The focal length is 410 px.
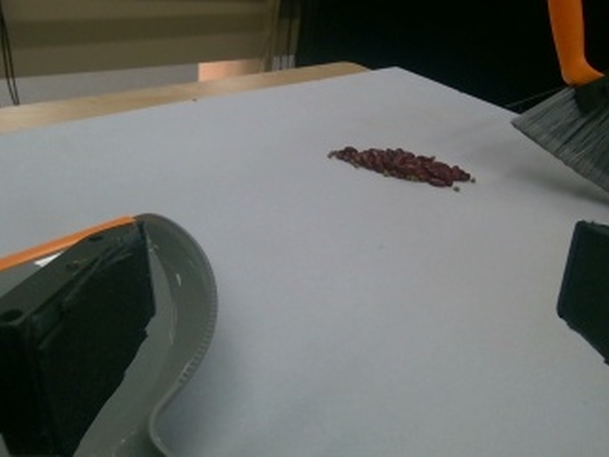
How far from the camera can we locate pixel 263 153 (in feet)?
1.255

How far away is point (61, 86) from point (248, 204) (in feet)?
4.523

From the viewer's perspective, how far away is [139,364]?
7.29 inches

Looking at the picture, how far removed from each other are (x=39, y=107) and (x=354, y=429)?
43.5cm

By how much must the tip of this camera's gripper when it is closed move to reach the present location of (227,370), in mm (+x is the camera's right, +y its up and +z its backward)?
(-48, -65, -83)

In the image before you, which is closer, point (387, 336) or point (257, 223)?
point (387, 336)

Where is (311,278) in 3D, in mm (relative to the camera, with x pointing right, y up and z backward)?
(4, -31, -254)

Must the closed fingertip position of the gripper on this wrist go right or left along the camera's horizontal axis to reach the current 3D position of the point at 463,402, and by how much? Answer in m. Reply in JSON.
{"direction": "right", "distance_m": 0.065}

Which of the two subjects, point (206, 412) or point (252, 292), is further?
point (252, 292)

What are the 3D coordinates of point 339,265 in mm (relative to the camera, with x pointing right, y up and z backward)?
(23, -24, -267)

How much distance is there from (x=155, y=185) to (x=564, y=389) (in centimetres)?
29.2

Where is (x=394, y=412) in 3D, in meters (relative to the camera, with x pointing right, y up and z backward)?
(0.042, -0.084, -0.188)

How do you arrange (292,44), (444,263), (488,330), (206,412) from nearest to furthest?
(206,412) → (488,330) → (444,263) → (292,44)

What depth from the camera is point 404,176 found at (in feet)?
1.249

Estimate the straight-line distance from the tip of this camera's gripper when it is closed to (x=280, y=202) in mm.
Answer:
209

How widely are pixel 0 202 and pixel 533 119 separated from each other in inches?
16.88

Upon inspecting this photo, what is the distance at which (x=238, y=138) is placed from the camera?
0.401 metres

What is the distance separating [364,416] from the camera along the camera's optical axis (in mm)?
185

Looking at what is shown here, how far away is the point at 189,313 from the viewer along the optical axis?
0.673 feet

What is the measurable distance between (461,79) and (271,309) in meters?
0.958

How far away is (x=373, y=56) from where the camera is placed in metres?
1.243

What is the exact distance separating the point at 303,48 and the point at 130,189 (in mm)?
1416

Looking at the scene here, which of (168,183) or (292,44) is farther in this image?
(292,44)

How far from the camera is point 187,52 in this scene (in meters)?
1.595

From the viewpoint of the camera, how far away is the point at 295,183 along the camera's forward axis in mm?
343

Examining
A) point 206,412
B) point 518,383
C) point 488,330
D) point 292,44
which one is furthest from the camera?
point 292,44

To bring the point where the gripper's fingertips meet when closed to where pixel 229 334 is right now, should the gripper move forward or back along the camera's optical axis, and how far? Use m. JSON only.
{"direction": "forward", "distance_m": 0.100}
